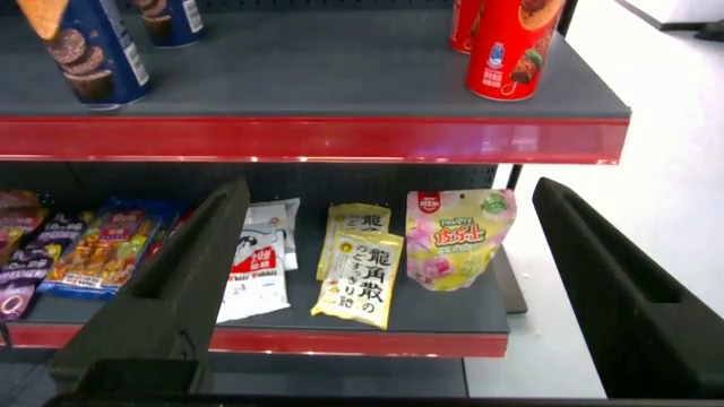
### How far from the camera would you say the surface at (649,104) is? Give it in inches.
84.7 inches

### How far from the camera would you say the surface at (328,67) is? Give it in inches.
15.6 inches

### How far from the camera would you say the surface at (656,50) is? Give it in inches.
102.6 inches

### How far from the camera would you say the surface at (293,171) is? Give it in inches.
30.7 inches

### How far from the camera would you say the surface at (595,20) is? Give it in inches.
114.8 inches

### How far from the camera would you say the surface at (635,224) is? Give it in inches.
61.0 inches

